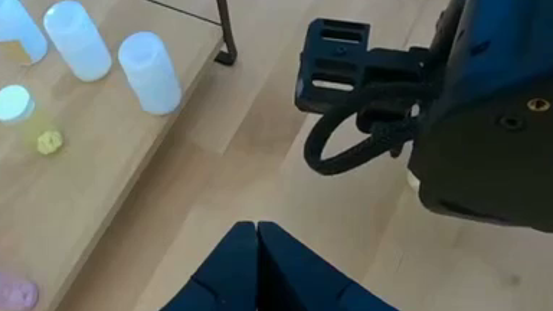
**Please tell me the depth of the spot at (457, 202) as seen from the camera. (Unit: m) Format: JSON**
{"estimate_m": 0.164}

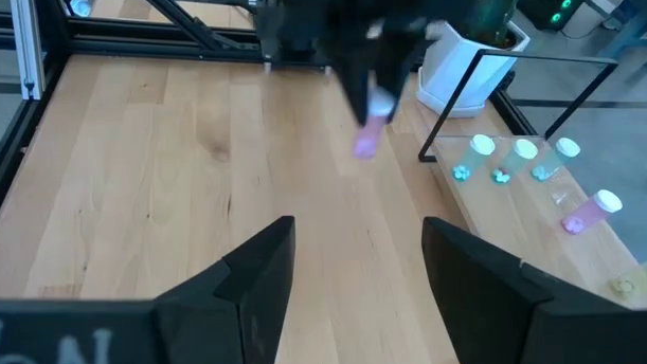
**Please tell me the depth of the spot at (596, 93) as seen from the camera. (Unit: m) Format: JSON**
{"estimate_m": 2.513}

